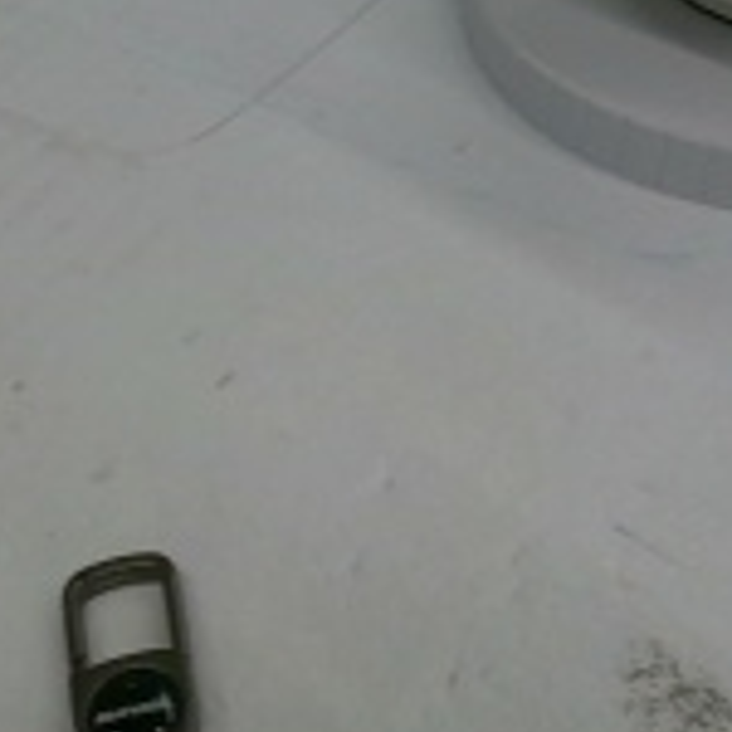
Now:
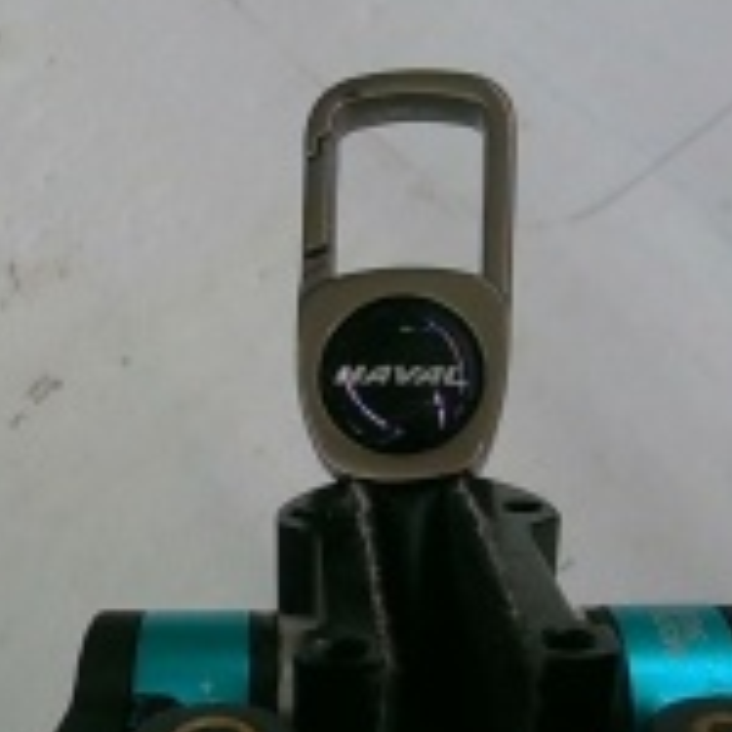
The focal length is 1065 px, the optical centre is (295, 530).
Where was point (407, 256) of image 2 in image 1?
[46, 188]
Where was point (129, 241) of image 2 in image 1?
out of view
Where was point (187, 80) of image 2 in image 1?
out of view
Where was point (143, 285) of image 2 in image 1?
out of view
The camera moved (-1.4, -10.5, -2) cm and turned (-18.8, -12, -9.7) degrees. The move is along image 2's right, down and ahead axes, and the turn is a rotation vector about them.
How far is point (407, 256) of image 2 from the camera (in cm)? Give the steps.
In image 1: (46, 188)
Lens distortion: small
With the camera's turn undone = (46, 188) rotated by (18.8, 12, 9.7) degrees = (353, -272)
Shift in y = -272 - 256 = -528 px
Pixels from centre = -272 - 530 = -802 px
Depth = (focal length × move down - pixels from centre × move ahead) / shift = (1065 × (-10.5) - (-802) × (-2)) / (-528) = (-11182.5 - 1604) / (-528) = -12786.5 / (-528) = 24.2 cm
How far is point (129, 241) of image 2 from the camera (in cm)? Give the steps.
In image 1: out of view, so can't triangulate
Depth ≈ 25.7 cm
